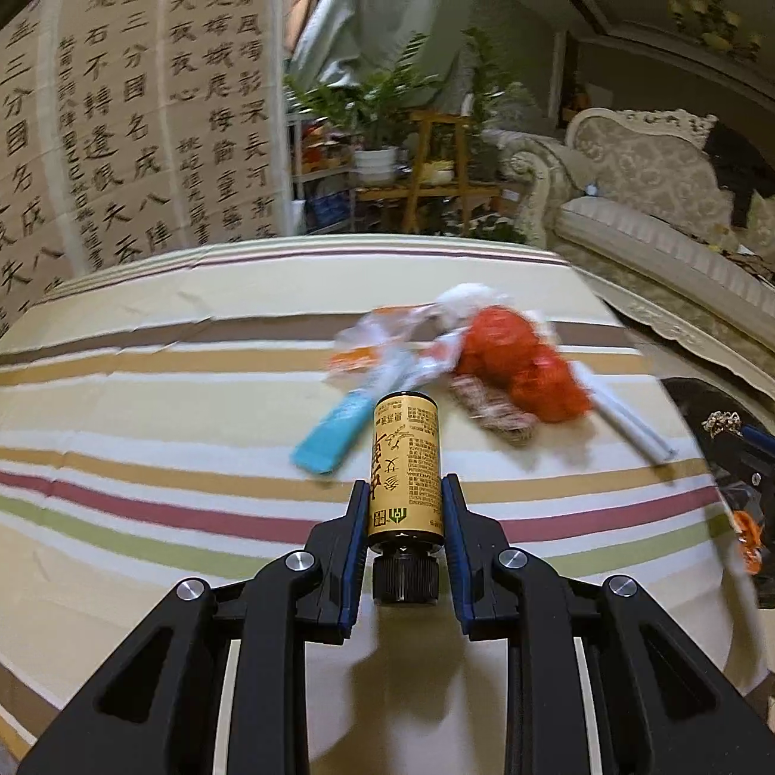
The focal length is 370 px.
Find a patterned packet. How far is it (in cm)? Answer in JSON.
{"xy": [496, 412], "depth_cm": 18.1}
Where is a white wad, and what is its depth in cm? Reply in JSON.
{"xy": [466, 298], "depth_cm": 22.4}
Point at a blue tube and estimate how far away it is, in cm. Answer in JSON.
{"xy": [335, 433], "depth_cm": 17.6}
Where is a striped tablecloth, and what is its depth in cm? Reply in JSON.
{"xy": [162, 406], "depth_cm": 19.1}
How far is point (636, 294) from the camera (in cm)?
130.1
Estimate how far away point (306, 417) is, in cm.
19.2
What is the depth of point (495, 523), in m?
0.095
